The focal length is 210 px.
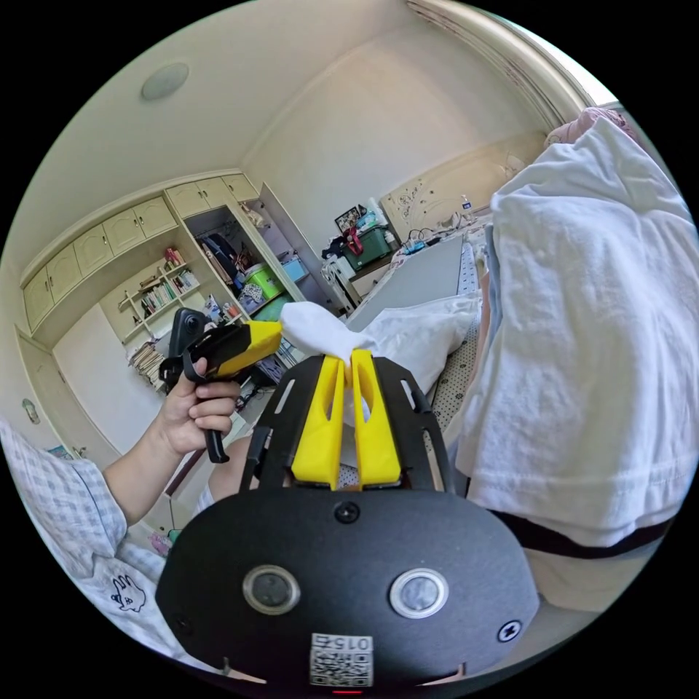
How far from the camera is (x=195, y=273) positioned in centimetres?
261.1

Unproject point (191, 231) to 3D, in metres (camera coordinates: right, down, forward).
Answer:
(-2.630, -2.035, 2.428)

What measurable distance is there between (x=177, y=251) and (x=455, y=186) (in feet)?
13.81

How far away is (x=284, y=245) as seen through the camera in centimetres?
353.0

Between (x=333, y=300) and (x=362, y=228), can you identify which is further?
(x=333, y=300)

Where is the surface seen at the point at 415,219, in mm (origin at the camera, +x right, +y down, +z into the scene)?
(843, -1810, 2332)

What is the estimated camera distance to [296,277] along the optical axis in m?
3.62

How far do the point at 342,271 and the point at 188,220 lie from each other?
259.2 centimetres

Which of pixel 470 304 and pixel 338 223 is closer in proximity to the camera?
pixel 470 304

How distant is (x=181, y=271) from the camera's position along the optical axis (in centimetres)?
255.1

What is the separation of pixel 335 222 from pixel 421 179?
1504 millimetres

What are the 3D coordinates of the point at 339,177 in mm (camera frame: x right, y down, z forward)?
(-183, -2660, 2412)

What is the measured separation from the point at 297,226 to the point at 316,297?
1402 mm

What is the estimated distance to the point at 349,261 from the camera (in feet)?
9.35

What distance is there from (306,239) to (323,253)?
822mm

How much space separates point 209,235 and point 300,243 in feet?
5.34

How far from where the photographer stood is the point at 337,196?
104.13 inches

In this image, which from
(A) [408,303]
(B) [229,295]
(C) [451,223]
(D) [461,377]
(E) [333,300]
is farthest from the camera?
(E) [333,300]

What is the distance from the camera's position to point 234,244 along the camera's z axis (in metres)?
3.25

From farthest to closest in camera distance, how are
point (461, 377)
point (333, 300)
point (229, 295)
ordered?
point (333, 300) > point (229, 295) > point (461, 377)

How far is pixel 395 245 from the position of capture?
2.58 meters

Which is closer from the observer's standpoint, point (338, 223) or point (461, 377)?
point (461, 377)

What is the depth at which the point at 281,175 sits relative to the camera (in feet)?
8.67
